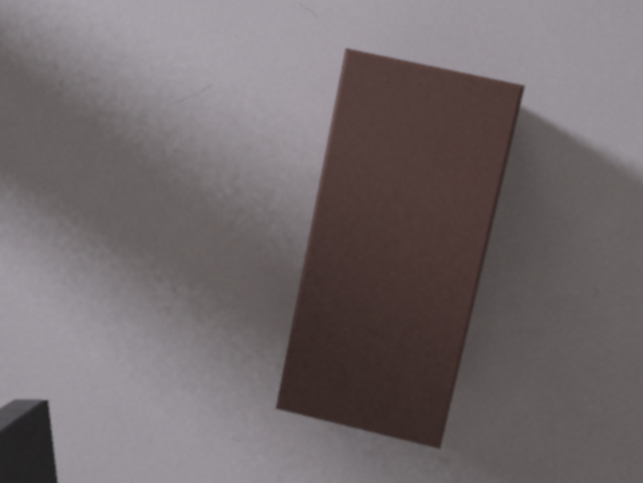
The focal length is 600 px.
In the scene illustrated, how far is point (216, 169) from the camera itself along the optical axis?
0.875 feet

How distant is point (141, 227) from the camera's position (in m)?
0.278

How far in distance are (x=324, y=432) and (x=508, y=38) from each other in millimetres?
187

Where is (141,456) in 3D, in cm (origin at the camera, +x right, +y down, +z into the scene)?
(-8.1, 9.9, 29.4)

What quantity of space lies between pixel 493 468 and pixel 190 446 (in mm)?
138

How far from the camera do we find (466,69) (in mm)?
236

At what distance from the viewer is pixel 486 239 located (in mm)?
194

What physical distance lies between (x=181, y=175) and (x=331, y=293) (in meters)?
0.100

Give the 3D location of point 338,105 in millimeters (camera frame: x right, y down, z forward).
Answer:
(6, -45, 199)

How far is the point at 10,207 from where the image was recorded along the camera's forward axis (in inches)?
11.47

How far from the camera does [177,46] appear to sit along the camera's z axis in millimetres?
263

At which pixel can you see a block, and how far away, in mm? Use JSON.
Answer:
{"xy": [397, 246], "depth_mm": 201}

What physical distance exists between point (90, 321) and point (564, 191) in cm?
21.8

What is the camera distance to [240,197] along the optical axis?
0.872 ft

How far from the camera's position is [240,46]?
257mm
